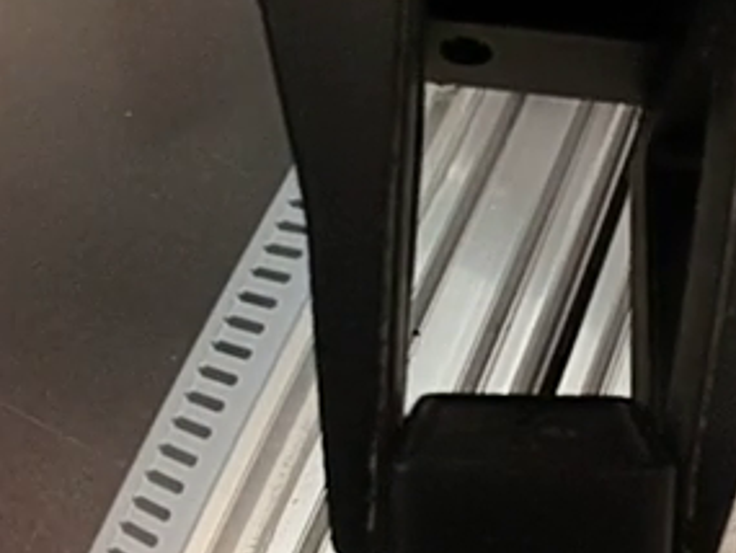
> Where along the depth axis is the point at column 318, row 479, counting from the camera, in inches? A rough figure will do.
about 11in
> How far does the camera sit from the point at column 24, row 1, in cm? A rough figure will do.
about 56cm
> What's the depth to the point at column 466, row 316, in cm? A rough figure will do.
about 30cm
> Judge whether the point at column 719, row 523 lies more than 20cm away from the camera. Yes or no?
no
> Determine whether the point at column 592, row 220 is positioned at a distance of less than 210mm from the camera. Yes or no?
no
